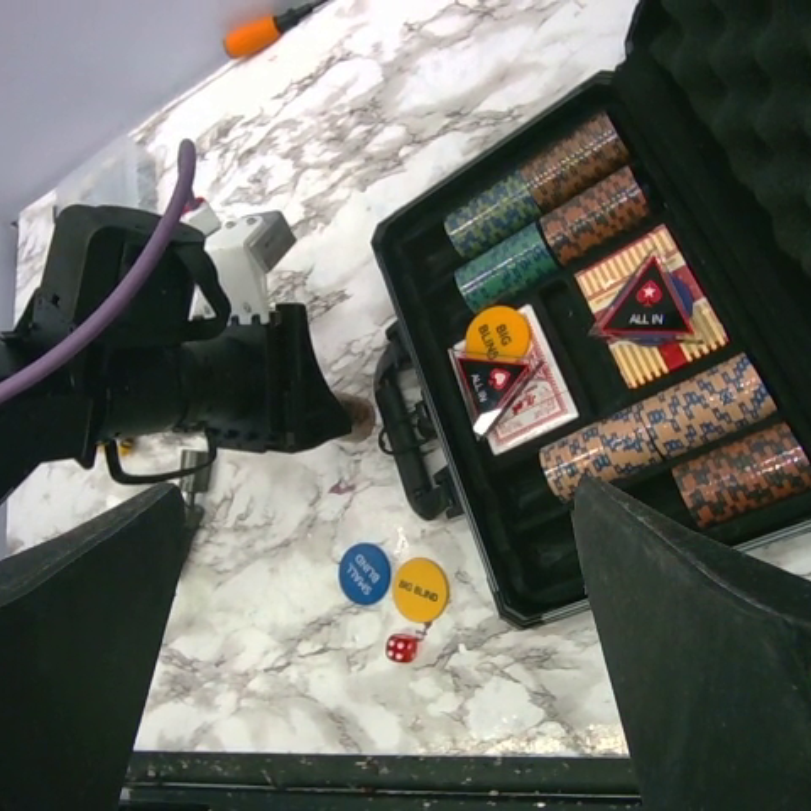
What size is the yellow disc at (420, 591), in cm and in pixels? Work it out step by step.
Real size ≈ 4.7 cm
Edges: (420, 558), (420, 622)
Apparent size = 622 − 558 = 64 px
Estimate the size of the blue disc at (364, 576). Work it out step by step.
Real size ≈ 4.6 cm
Edges: (364, 544), (364, 604)
Apparent size = 604 − 544 = 60 px
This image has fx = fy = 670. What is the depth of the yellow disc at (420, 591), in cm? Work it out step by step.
Distance from the camera = focal length × real size / apparent size = 670 × 4.7 / 64 = 49.2 cm
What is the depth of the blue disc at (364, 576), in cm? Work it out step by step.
Distance from the camera = focal length × real size / apparent size = 670 × 4.6 / 60 = 51.4 cm
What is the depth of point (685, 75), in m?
0.40
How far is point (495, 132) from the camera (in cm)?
54.2
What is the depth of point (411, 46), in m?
0.61
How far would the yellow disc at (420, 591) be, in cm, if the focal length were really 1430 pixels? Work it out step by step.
Distance from the camera = focal length × real size / apparent size = 1430 × 4.7 / 64 = 105.0 cm
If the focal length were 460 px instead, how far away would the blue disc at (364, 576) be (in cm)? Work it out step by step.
Distance from the camera = focal length × real size / apparent size = 460 × 4.6 / 60 = 35.3 cm
